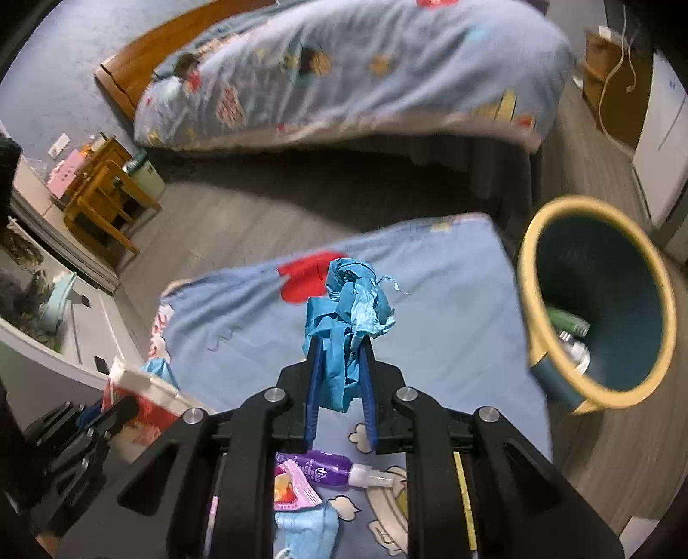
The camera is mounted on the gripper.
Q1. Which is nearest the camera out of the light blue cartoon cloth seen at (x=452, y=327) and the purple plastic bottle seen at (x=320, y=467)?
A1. purple plastic bottle

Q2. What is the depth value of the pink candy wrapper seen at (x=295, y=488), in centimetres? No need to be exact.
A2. 17

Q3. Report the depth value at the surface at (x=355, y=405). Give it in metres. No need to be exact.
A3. 0.23

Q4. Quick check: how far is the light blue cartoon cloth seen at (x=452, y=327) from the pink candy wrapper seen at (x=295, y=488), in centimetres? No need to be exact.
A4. 21

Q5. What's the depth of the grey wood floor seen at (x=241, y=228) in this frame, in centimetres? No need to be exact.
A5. 78

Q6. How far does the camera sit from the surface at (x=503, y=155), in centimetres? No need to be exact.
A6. 35

